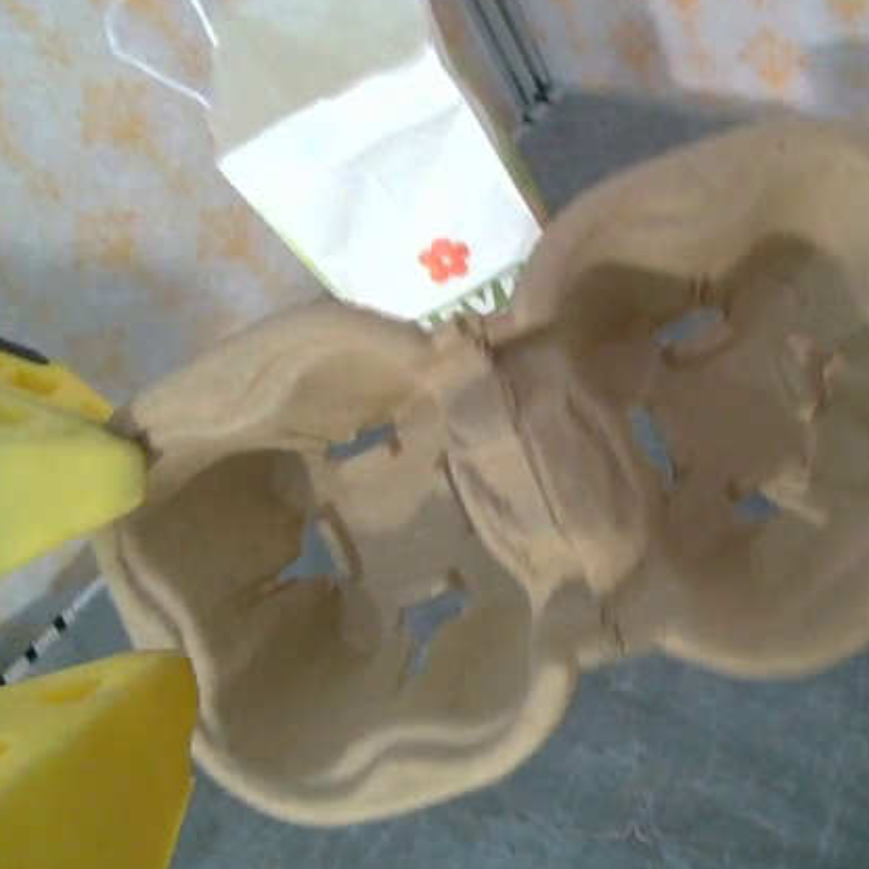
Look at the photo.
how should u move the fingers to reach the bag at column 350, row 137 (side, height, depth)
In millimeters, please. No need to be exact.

94 mm to the left, 11 mm up and 313 mm forward.

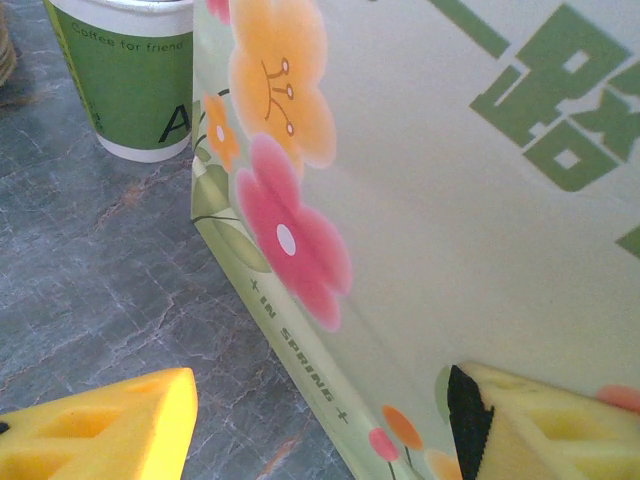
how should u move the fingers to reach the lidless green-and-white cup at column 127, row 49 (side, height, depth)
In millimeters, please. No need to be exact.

89 mm to the left, 73 mm up and 129 mm forward.

